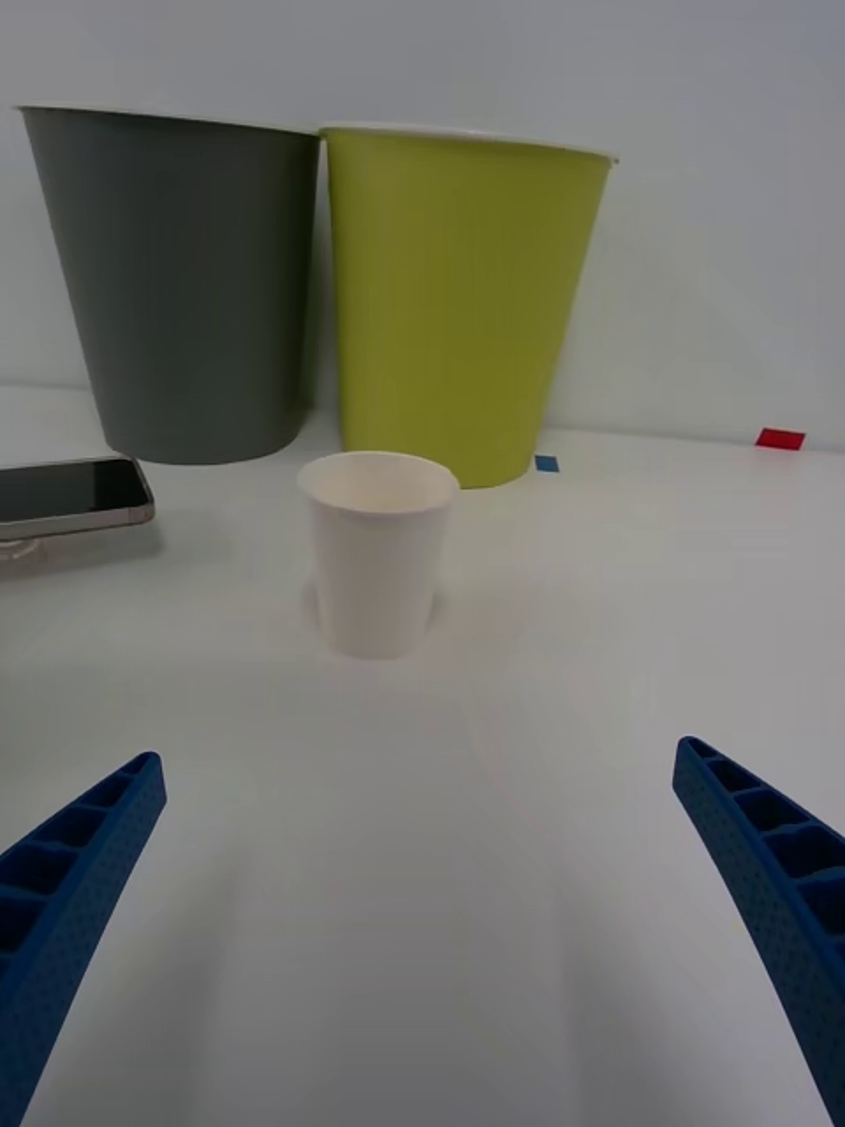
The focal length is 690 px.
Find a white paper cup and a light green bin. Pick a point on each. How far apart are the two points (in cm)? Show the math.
White paper cup: pixel (377, 550), depth ≈ 28.9 cm
Light green bin: pixel (462, 300), depth ≈ 44.7 cm
Offset across the image ≈ 17.2 cm
Depth offset = 44.7 - 28.9 = 15.8 cm
Total distance = √(offset across the image² + depth offset²) = √(17.2² + 15.8²) = 23.4 cm
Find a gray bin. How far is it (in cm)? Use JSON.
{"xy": [185, 282], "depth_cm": 45.6}
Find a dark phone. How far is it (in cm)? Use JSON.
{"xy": [73, 497], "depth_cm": 37.6}
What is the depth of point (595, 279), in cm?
60.7
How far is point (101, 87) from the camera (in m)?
0.550
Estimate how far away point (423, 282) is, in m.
0.443
